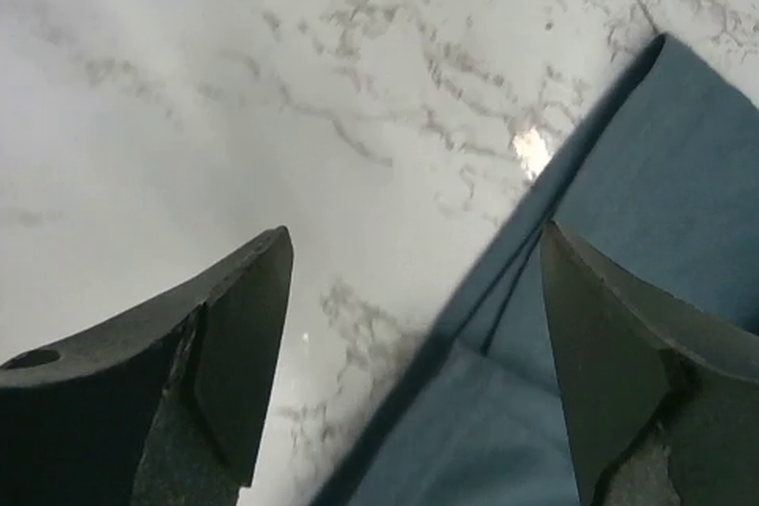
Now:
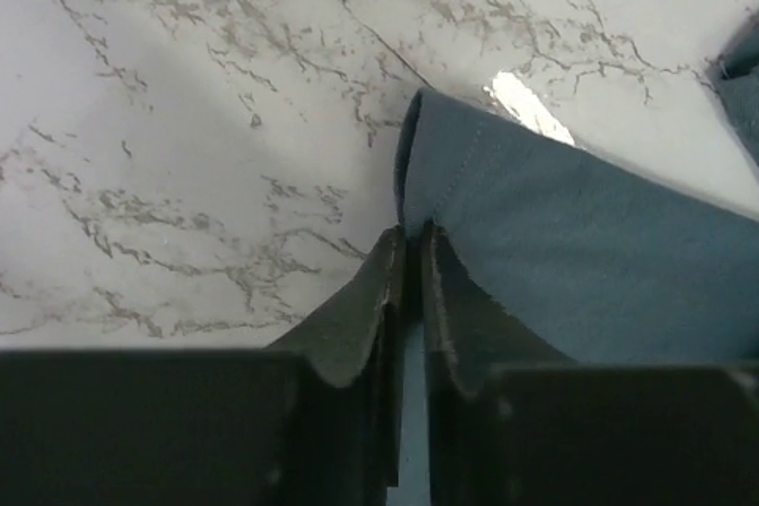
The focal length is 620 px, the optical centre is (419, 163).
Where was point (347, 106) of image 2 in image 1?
[604, 32]
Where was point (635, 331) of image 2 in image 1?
[744, 233]
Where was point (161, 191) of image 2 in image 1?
[481, 54]
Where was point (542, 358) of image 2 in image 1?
on the gripper
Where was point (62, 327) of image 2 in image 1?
[395, 125]
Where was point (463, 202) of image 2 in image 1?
[660, 112]
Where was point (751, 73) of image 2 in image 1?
out of view
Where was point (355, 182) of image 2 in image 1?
[596, 81]
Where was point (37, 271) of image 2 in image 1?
[392, 84]
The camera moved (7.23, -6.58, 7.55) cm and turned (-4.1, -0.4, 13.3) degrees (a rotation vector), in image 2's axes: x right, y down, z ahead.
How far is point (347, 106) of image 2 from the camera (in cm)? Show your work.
Same point in image 1: (604, 32)
Lens distortion: small
Corrected for the turn = (604, 32) rotated by (4.1, 0.4, -13.3) degrees = (571, -56)
Parallax in x = 571 - 347 = 224 px
Pixels from centre = 571 - 419 = 152 px
Depth = (focal length * move right - pixels from centre * move ahead) / parallax = (620 * 7.23 - 152 * 7.55) / 224 = (4482.6 - 1147.6) / 224 = 3335 / 224 = 14.9 cm
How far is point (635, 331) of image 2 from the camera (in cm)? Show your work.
Same point in image 1: (744, 233)
Lens distortion: small
Corrected for the turn = (744, 233) rotated by (4.1, 0.4, -13.3) degrees = (751, 112)
Parallax in y = 112 - 331 = -219 px
Pixels from centre = 112 - 163 = -51 px
Depth = (focal length * move down - pixels from centre * move ahead) / parallax = (620 * (-6.58) - (-51) * 7.55) / (-219) = (-4079.6 - (-385.05)) / (-219) = -3694.55 / (-219) = 16.9 cm
